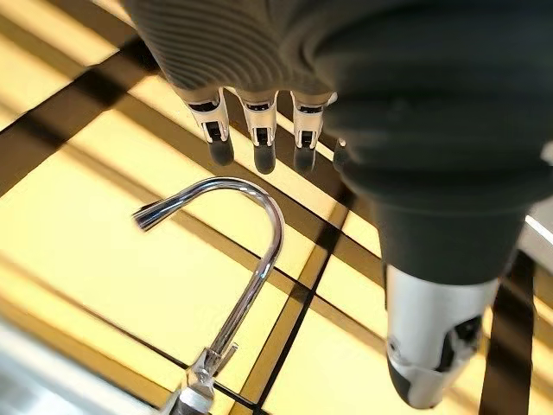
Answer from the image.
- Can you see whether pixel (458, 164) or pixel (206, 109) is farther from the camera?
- pixel (206, 109)
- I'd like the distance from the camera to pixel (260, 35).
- approx. 74 mm
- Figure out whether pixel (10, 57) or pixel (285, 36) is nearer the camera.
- pixel (285, 36)
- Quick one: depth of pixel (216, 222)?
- approx. 662 mm
